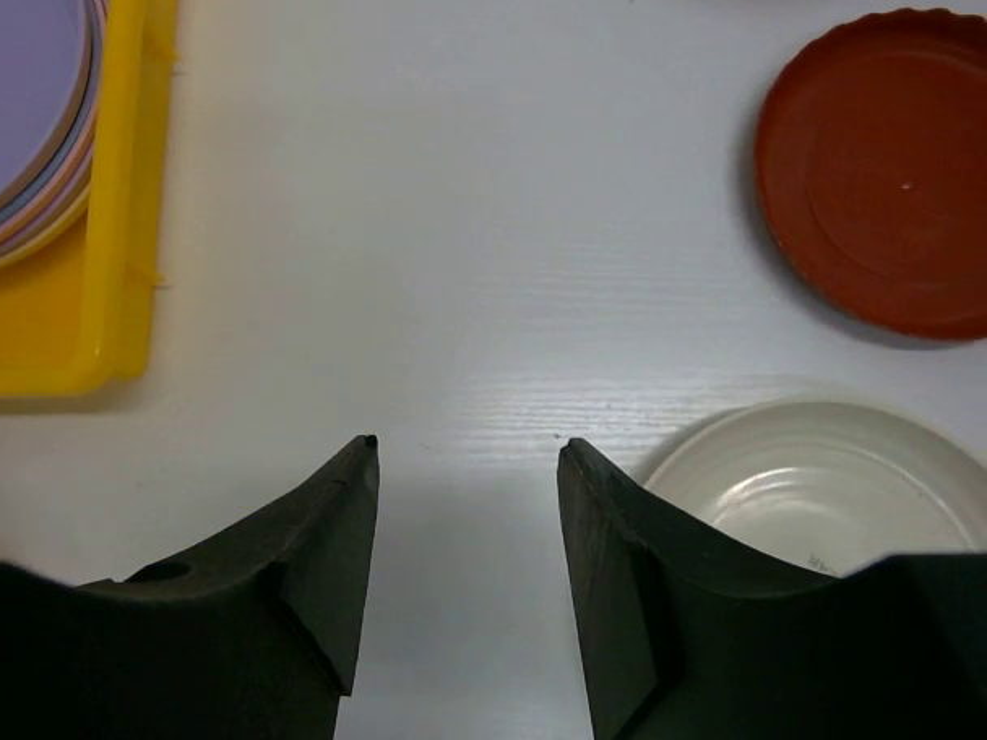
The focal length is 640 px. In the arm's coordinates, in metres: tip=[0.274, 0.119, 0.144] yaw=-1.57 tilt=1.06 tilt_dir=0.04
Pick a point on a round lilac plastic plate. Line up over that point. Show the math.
Round lilac plastic plate: pixel (18, 13)
Spot straight below the gripper: (493, 471)
Gap right in the image ≈ -0.229 m
Gap up in the image ≈ 0.222 m
Image right, in the arm's axes = (cos(yaw), sin(yaw)) = (cos(-1.57), sin(-1.57)) = (0.001, -1.000)
Image up, in the arm's axes = (-sin(yaw), cos(yaw)) = (1.000, 0.001)
Move = gap right × image right + gap up × image up = -0.229 × (0.001, -1.000) + 0.222 × (1.000, 0.001) = (0.222, 0.229) m
New position = tip + move = (0.274, 0.119) + (0.222, 0.229) = (0.496, 0.348) m
Length of the move = √(0.222² + 0.229²) = 0.319 m
Lined up before the move (within 0.02 m)? 0.319 ≥ 0.02, so no
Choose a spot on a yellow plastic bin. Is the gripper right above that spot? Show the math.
Yellow plastic bin: pixel (54, 325)
Spot straight below the gripper: (493, 471)
Gap right in the image ≈ -0.223 m
Gap up in the image ≈ 0.074 m
Image right, in the arm's axes = (cos(yaw), sin(yaw)) = (cos(-1.57), sin(-1.57)) = (0.001, -1.000)
Image up, in the arm's axes = (-sin(yaw), cos(yaw)) = (1.000, 0.001)
Move = gap right × image right + gap up × image up = -0.223 × (0.001, -1.000) + 0.074 × (1.000, 0.001) = (0.074, 0.223) m
New position = tip + move = (0.274, 0.119) + (0.074, 0.223) = (0.348, 0.342) m
Length of the move = √(0.074² + 0.223²) = 0.235 m
Lined up (within 0.02 m)? 0.235 ≥ 0.02, so no
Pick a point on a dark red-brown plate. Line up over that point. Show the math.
Dark red-brown plate: pixel (874, 119)
Spot straight below the gripper: (493, 471)
Gap right in the image ≈ 0.200 m
Gap up in the image ≈ 0.178 m
Image right, in the arm's axes = (cos(yaw), sin(yaw)) = (cos(-1.57), sin(-1.57)) = (0.001, -1.000)
Image up, in the arm's axes = (-sin(yaw), cos(yaw)) = (1.000, 0.001)
Move = gap right × image right + gap up × image up = 0.200 × (0.001, -1.000) + 0.178 × (1.000, 0.001) = (0.178, -0.200) m
New position = tip + move = (0.274, 0.119) + (0.178, -0.200) = (0.452, -0.081) m
Length of the move = √(0.178² + (-0.200)²) = 0.268 m
Lined up before the move (within 0.02 m)? 0.268 ≥ 0.02, so no
